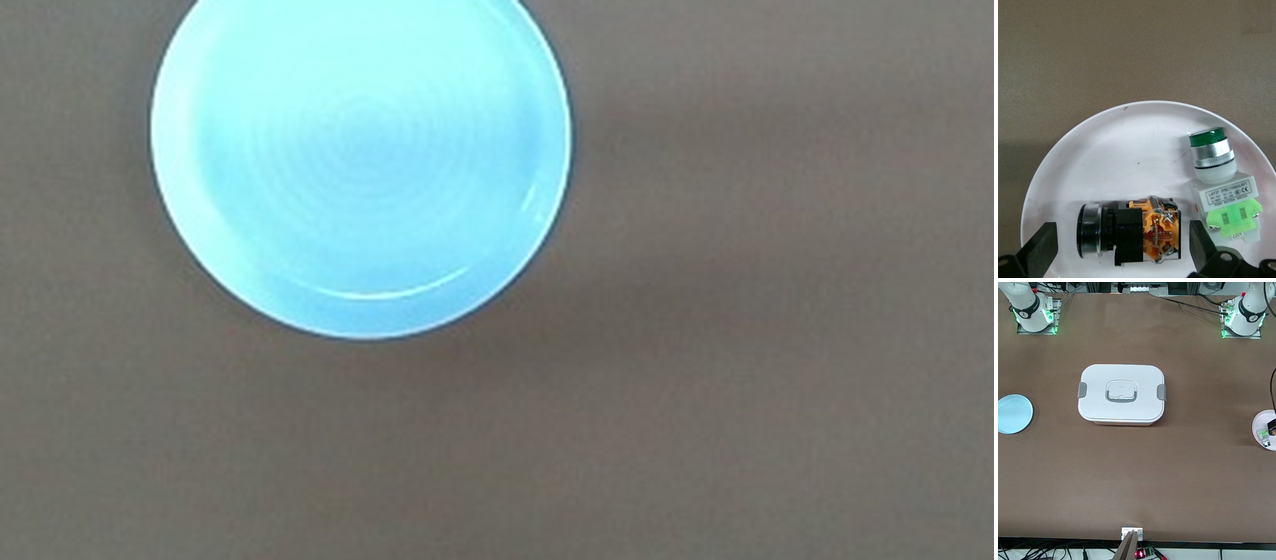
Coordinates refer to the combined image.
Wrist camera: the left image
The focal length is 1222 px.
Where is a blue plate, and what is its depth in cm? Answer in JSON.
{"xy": [357, 130], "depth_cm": 54.9}
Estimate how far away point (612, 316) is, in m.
0.578
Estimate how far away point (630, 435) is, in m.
0.591
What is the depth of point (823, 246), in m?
0.575
